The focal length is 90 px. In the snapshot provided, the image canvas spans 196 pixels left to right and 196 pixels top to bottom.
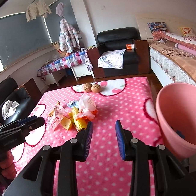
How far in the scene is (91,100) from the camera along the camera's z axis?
0.255 metres

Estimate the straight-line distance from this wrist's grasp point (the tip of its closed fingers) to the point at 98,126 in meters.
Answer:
0.108

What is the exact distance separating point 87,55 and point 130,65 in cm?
66.6

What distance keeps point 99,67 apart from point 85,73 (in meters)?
0.331

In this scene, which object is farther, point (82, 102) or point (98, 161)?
point (82, 102)

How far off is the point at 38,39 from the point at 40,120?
252.9 centimetres

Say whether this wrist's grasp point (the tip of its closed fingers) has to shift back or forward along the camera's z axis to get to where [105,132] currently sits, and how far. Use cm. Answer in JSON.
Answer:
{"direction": "forward", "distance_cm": 8.2}

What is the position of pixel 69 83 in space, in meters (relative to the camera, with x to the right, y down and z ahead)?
(-0.600, -0.307, 1.849)

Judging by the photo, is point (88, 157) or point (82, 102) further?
point (82, 102)

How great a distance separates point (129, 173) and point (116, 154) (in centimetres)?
4.9

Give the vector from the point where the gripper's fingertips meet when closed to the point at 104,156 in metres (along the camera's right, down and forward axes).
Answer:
(0.003, 0.080, 0.034)

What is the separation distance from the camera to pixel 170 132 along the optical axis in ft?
0.392

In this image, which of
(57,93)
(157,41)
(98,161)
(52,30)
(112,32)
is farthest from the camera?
(52,30)

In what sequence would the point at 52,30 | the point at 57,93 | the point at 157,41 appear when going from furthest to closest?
1. the point at 52,30
2. the point at 157,41
3. the point at 57,93

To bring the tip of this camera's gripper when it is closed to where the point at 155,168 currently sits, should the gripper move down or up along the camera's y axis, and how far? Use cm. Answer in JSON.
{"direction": "down", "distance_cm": 2.1}

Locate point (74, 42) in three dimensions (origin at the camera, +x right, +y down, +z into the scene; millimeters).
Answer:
(-482, -1090, 1567)

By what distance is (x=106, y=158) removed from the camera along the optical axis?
157 millimetres

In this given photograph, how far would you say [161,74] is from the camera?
2.678ft

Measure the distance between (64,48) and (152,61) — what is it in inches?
60.83

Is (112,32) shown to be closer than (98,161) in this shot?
No

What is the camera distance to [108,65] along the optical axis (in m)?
1.311

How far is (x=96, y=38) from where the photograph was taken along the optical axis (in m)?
1.706

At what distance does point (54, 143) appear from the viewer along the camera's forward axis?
214 mm

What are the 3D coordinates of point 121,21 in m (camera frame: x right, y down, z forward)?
(0.436, -1.557, 1.368)

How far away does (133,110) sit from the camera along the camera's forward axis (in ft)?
0.770

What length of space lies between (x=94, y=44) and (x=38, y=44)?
1.416 meters

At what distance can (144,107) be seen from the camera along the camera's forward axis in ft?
0.717
